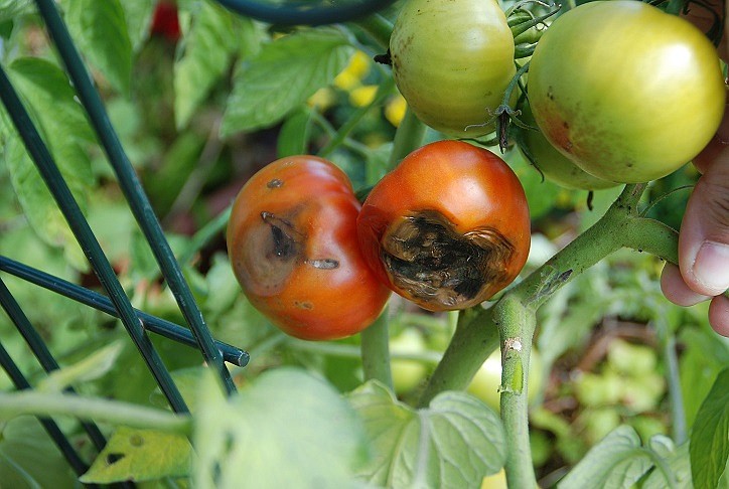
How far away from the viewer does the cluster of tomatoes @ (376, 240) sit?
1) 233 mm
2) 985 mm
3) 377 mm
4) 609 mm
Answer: 3
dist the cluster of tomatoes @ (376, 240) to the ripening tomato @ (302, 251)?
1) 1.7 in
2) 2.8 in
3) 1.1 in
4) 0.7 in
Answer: 3
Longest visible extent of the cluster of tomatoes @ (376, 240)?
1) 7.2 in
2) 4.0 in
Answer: 2
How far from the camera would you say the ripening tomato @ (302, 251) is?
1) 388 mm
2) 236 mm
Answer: 1
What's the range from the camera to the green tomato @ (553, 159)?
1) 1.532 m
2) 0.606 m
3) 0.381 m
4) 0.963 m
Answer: 3
